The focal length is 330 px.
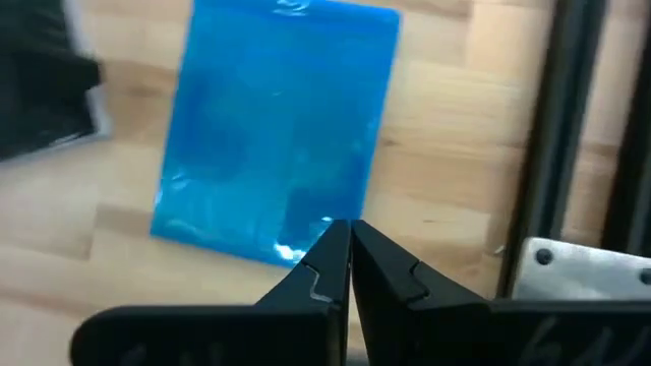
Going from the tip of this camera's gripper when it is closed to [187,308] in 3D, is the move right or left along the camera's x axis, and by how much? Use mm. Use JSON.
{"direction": "left", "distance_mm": 25}

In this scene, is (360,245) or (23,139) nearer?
(360,245)

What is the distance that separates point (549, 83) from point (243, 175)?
7.69 inches

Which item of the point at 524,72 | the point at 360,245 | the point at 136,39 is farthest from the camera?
the point at 136,39

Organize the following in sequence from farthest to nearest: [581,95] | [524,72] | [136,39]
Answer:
[136,39] → [524,72] → [581,95]

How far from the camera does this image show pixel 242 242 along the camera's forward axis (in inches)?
8.55

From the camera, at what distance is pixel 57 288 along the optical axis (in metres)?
0.242

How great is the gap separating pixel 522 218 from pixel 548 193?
0.067ft

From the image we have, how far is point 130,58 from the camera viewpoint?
9.17 inches

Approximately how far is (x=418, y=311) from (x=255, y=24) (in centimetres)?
21.0

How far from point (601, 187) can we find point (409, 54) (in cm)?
14.7

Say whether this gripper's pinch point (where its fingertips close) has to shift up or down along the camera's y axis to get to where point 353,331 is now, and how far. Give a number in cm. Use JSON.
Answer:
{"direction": "down", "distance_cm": 8.3}

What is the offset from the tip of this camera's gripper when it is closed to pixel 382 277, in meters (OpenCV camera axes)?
(0.001, 0.001, -0.042)

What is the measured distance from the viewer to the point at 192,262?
0.230 meters

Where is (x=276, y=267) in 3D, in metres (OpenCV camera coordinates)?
(-0.033, 0.059, 0.224)

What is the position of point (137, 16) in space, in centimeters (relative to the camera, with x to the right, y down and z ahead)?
(-13.2, -11.7, 23.2)

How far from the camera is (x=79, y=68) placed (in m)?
0.162

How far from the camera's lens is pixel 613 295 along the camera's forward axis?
0.181m

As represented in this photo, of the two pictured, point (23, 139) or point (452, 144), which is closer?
point (452, 144)

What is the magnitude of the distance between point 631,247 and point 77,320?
0.365 meters

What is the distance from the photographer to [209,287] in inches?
9.03

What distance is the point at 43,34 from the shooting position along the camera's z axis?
9.34 inches

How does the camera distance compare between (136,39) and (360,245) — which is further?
(136,39)

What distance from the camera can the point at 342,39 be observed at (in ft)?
0.675

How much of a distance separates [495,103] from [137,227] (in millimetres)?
257

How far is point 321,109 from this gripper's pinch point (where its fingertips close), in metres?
0.120

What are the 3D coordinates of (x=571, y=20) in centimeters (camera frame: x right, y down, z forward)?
(14.2, -9.2, 18.7)
